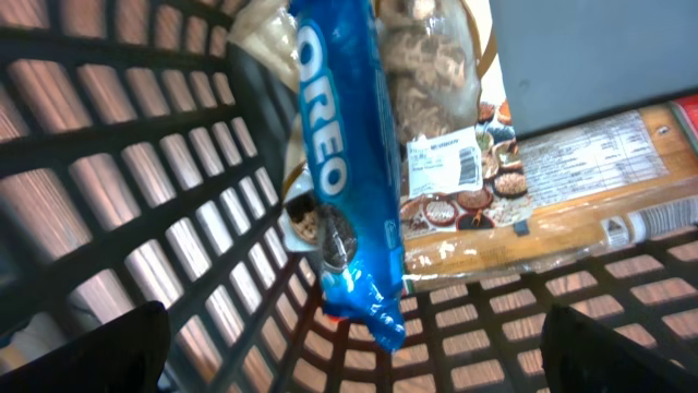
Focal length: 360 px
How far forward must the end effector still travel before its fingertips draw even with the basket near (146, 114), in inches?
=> 4.1 in along the approach axis.
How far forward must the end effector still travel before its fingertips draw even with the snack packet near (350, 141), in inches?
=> 3.8 in along the approach axis.
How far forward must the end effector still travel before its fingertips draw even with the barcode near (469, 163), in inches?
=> 5.1 in along the approach axis.
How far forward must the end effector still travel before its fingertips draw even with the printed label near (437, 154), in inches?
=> 4.9 in along the approach axis.
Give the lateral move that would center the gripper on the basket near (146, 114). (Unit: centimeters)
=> For the basket near (146, 114): 10.0 cm left.
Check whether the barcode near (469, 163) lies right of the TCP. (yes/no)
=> Yes
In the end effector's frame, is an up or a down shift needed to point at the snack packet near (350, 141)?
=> Shift up.
